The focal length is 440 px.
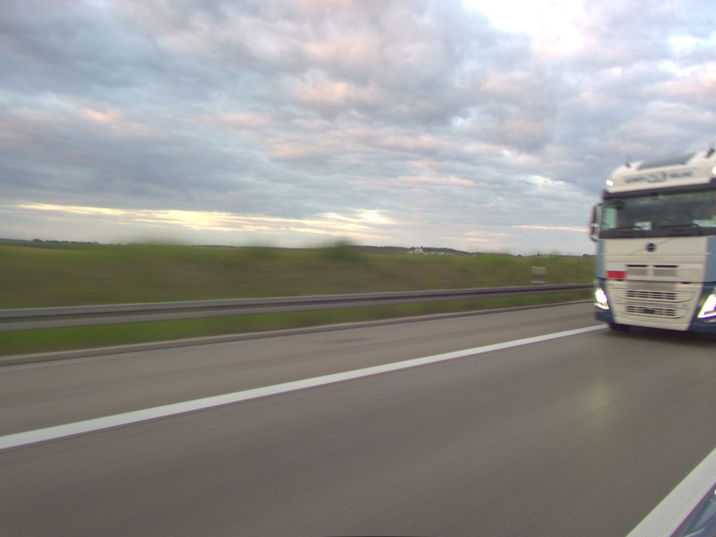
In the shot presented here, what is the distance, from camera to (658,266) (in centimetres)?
868

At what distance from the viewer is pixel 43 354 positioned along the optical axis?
6697mm

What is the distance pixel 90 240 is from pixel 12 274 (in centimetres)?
176

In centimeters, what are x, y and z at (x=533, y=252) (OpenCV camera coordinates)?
(854, -75, 2124)

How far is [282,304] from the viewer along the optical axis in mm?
9136

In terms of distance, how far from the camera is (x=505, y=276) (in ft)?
60.9

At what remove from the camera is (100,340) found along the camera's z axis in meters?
7.54

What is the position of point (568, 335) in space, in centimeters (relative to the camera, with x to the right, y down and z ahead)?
(441, 136, 912)

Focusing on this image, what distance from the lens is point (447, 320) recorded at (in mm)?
11342

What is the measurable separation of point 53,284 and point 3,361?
3059 mm

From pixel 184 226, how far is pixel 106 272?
6.91 ft

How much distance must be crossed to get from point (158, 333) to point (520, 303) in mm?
11523

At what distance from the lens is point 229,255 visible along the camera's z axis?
12.0 m

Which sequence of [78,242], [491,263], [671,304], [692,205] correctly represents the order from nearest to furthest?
[671,304], [692,205], [78,242], [491,263]

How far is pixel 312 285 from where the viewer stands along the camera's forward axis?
41.1ft

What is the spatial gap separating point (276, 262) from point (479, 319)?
5.79 metres

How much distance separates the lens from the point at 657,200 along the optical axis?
906 cm

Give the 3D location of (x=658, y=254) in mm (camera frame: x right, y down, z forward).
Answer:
(6039, -272, 8671)

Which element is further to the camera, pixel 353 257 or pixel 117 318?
pixel 353 257

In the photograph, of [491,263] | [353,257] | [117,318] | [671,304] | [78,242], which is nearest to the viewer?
[117,318]

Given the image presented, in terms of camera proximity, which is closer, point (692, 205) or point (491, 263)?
point (692, 205)

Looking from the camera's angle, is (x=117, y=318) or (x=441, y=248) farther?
(x=441, y=248)

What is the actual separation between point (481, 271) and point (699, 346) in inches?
402
